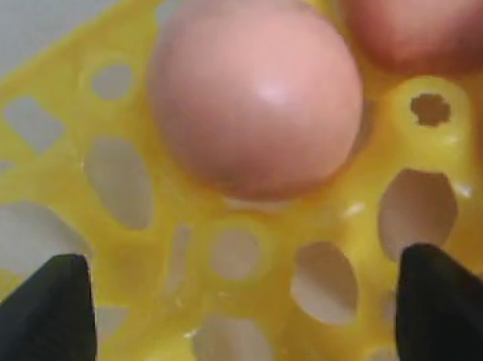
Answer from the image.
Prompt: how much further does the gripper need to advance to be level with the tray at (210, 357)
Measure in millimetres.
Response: Close to 28 millimetres.

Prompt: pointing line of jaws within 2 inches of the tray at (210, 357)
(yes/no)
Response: yes

